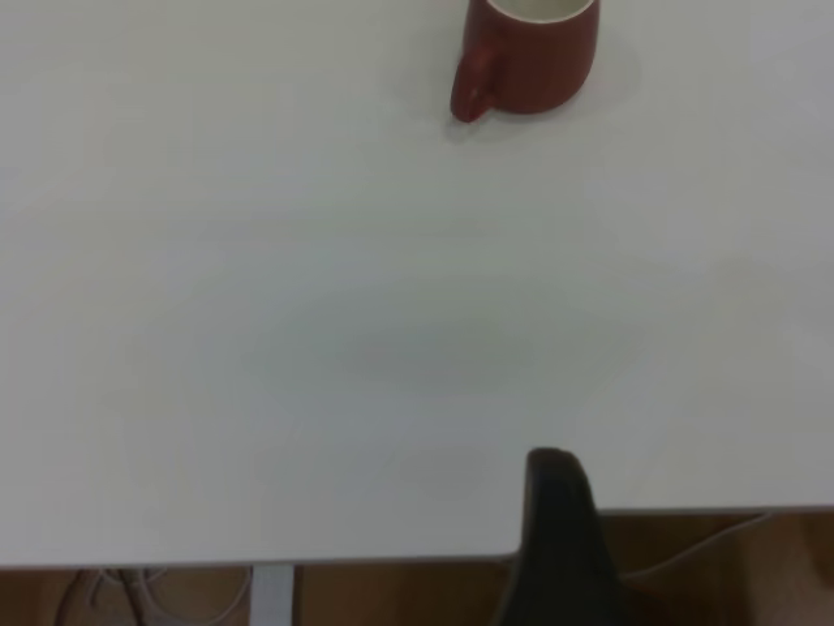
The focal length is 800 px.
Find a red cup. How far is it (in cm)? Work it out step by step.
Position in the image: (528, 48)
Opposite edges: (460, 61), (592, 61)
Apparent size = 592 - 460 = 132 px
Actual size ≈ 9.2 cm
Distance from the camera = focal length × actual size / apparent size = 800 × 9.2 / 132 = 55.8 cm
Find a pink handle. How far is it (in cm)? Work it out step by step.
Position in the image: (473, 98)
Opposite edges: (471, 122), (476, 45)
Apparent size = √((476 - 471)² + (122 - 45)²) = 77 px
Actual size ≈ 5.5 cm
Distance from the camera = focal length × actual size / apparent size = 800 × 5.5 / 77 = 57.1 cm
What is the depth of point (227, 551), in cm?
45.6
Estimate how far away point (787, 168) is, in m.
0.561
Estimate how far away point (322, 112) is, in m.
0.588
